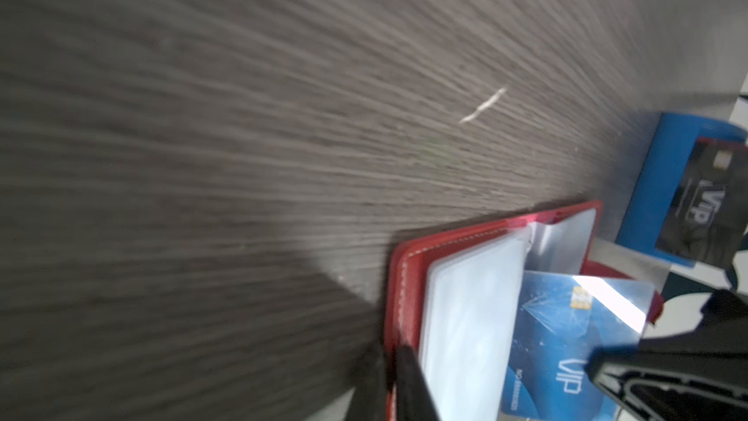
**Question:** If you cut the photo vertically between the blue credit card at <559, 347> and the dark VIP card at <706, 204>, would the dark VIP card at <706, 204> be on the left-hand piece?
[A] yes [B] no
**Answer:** [B]

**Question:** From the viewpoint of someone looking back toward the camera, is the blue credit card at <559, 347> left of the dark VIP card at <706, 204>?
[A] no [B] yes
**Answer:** [A]

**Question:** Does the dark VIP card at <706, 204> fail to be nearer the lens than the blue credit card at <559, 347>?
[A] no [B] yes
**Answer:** [B]

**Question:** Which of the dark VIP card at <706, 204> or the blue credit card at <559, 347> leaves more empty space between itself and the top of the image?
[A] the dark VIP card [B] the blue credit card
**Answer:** [B]

